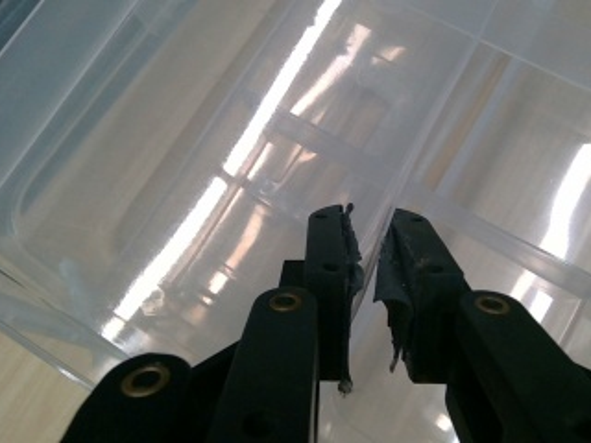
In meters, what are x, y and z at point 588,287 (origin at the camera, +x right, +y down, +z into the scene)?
(0.191, 0.043, 0.243)

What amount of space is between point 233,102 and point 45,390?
241 millimetres

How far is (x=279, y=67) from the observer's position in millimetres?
313

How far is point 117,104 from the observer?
12.96 inches

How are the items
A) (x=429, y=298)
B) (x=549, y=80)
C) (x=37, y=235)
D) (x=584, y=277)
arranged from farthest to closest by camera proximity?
1. (x=37, y=235)
2. (x=549, y=80)
3. (x=584, y=277)
4. (x=429, y=298)

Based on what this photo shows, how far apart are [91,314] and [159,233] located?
0.238 feet

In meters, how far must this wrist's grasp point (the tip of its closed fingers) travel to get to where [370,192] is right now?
0.172

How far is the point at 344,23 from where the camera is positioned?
1.026 feet

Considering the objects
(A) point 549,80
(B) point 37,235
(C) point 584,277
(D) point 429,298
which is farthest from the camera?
(B) point 37,235

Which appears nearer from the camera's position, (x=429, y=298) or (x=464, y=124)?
(x=429, y=298)

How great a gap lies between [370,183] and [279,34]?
0.470 feet

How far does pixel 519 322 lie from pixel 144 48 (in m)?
0.352

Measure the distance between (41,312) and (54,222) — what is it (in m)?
0.066

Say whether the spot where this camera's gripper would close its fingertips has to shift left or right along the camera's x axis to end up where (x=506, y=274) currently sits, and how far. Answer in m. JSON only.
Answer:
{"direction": "right", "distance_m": 0.119}

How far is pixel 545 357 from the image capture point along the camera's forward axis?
0.056 metres

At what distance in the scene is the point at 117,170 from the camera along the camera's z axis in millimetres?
316

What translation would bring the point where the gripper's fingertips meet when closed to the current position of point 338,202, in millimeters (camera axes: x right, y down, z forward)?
(11, -21, 168)

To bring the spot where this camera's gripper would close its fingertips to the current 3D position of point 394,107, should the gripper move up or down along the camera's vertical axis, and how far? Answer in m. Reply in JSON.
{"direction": "up", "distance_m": 0.092}

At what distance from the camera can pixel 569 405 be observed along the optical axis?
1.86 inches

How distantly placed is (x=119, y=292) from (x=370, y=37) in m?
0.266

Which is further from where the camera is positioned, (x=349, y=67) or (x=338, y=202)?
(x=349, y=67)

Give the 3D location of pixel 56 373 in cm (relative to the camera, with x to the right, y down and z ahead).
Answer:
(-16.2, 10.4, 28.7)

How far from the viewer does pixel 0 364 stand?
0.968 ft

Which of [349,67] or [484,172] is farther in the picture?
[349,67]

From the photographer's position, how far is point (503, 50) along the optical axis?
0.289 m

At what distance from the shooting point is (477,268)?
0.837ft

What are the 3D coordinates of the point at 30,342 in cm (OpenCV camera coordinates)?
(-18.3, 8.4, 29.5)
